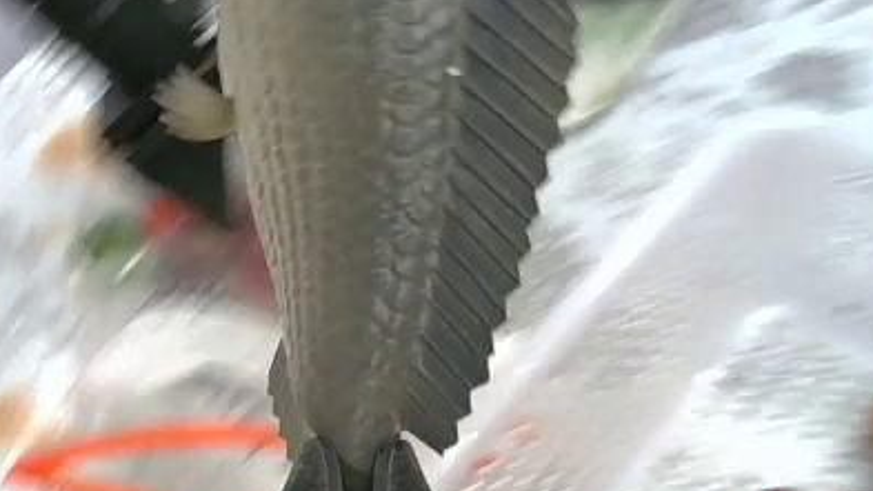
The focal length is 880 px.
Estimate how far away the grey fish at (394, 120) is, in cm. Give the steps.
Physical size ~ 4.7 cm
Edge pixels: (240, 145), (565, 94)
Size in pixels = sqrt((565 - 240)**2 + (145 - 94)**2) = 329 px
Distance = focal length * physical size / size in pixels = 880 * 4.7 / 329 = 12.6 cm
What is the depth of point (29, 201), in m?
0.614
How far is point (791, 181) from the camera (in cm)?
37.5
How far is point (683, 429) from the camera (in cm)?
42.1
